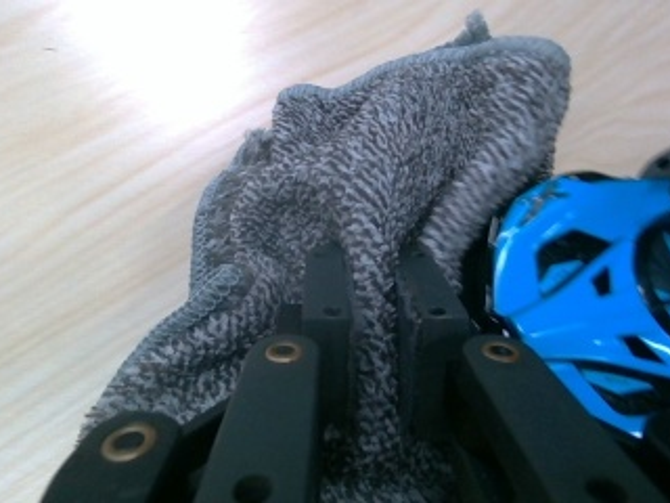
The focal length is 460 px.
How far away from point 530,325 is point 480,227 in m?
0.029

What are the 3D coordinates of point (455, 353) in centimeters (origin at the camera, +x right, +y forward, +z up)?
(2.0, 7.4, -1.6)

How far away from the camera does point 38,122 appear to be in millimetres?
204

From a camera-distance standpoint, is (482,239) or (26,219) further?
(26,219)

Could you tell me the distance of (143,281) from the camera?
17.2 cm

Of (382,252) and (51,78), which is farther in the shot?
(51,78)

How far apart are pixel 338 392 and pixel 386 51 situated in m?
0.211

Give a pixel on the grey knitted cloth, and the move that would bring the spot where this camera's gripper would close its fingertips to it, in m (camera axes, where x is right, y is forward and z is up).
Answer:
(380, 200), offset (0.003, -0.017, 0.018)

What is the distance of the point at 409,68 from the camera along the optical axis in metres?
0.112

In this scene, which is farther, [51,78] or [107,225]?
[51,78]

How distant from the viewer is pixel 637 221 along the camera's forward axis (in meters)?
0.103

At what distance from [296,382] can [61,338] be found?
13.5 cm

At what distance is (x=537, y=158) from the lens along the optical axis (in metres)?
0.101

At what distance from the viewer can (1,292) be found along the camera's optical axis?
16.6 cm

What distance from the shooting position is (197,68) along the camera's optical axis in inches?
8.90

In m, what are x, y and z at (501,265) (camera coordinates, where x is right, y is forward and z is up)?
(0.029, 0.081, -0.002)

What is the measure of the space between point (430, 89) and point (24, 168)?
0.179 meters

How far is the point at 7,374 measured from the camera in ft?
0.500
